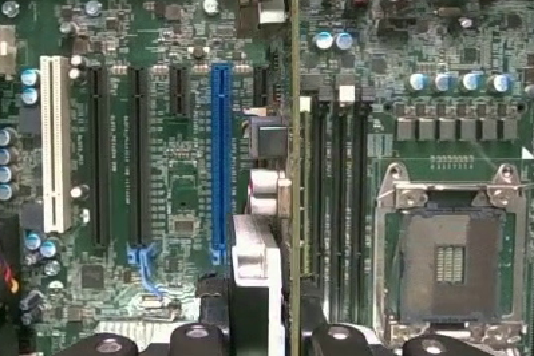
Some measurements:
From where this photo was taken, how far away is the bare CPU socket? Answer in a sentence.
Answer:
Measured from the camera, the bare CPU socket is 267 mm away.
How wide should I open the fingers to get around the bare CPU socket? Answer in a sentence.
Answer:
The bare CPU socket has a width of 50 mm.
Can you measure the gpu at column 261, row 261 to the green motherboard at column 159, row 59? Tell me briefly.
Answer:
Straight-line distance, the gpu to the green motherboard: 158 mm.
